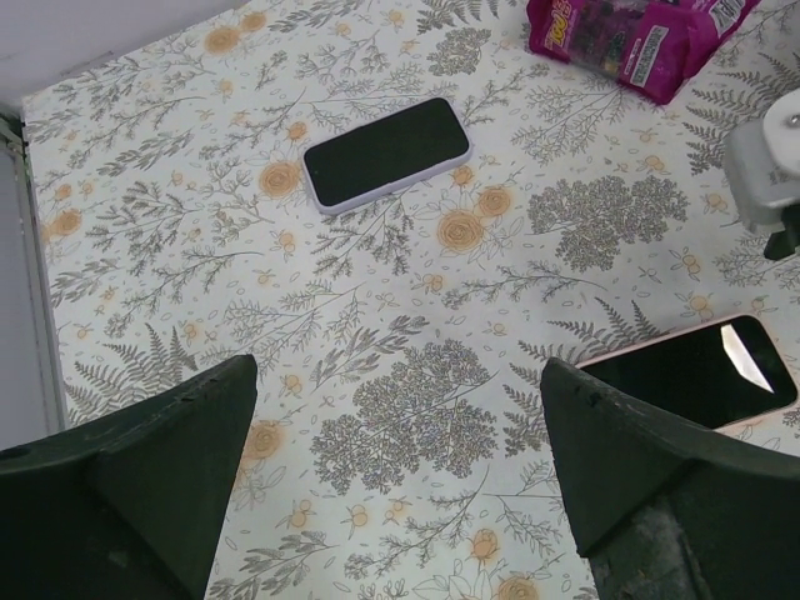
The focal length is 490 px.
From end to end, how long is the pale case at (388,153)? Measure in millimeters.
approximately 150 millimeters

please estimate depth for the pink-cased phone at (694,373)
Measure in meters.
approximately 0.352 meters

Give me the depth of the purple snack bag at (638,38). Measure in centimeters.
approximately 40.1 centimeters

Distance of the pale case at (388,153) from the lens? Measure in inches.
approximately 17.6 inches

